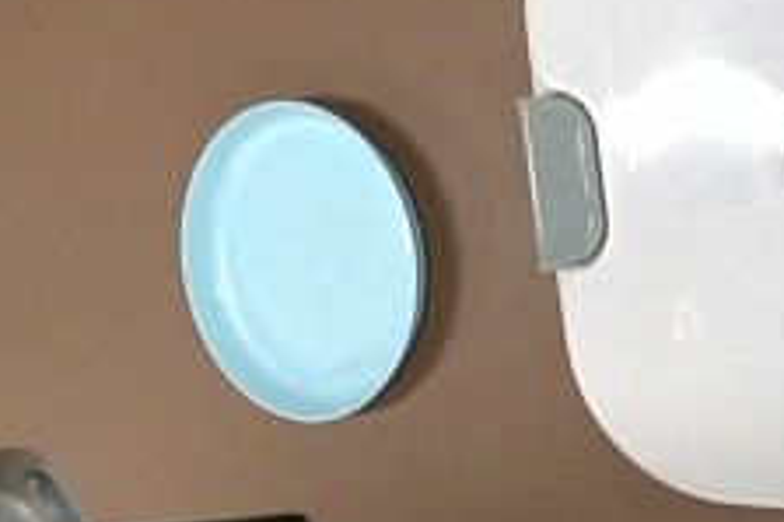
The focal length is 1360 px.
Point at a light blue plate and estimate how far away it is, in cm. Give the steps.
Position in the image: (299, 236)
Edge pixels: (304, 106), (304, 422)
Size in the image = 422 - 106 = 316 px
Real size: about 17.9 cm
Depth = focal length * real size / size in the image = 1360 * 17.9 / 316 = 77.0 cm
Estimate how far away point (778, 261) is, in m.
0.442
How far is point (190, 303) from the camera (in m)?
0.814
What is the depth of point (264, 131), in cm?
77.1
